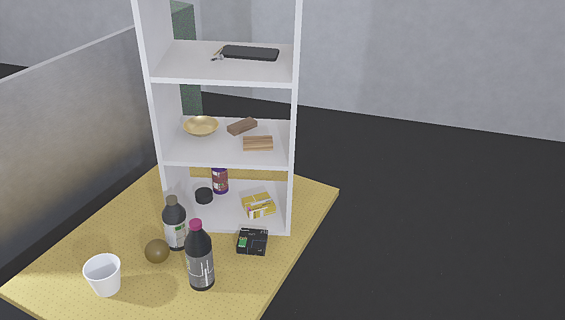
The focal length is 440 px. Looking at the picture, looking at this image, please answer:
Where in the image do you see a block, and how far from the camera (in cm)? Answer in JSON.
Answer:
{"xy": [242, 126], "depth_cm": 127.9}

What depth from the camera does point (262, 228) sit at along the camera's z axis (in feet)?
4.291

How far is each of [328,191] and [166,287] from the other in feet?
1.982

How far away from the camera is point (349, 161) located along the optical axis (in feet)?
9.446

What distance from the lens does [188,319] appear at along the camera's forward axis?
107.1 centimetres

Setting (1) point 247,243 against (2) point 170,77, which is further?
(1) point 247,243

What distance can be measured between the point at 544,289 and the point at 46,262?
6.880 feet

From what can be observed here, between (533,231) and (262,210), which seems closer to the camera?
(262,210)

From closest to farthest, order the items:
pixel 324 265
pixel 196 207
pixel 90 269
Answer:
pixel 90 269, pixel 196 207, pixel 324 265

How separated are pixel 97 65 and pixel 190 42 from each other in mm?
348

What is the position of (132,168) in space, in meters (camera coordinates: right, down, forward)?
(-0.554, 0.031, 1.635)

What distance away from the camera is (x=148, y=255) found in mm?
1169

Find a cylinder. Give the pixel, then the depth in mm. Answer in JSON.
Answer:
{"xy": [204, 195], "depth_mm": 1380}

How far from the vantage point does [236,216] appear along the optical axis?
134.6 cm

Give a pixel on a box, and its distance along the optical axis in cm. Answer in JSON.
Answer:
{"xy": [252, 241], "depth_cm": 124.1}

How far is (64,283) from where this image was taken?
1.146 meters

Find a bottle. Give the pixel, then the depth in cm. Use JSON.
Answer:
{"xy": [199, 257], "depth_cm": 106.3}

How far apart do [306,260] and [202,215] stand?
0.975 metres

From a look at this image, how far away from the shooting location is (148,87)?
40.83 inches

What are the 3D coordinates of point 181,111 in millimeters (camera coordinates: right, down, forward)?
(-304, -146, 1337)

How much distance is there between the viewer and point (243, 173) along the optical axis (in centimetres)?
154.2
